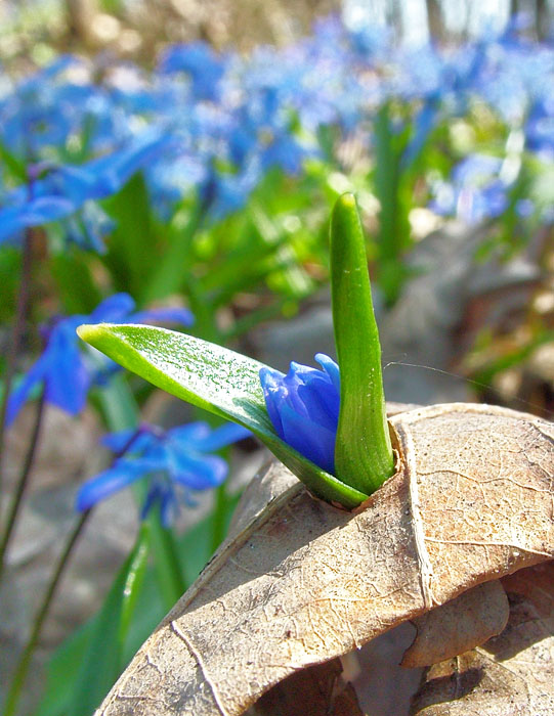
the surface at (346, 299) z-depth - 8.3 cm
the blurred blue flower near (80, 363)–the flower cluster near (163, 463) distance - 1.8 cm
range to the flower cluster near (163, 463) - 15.0 cm
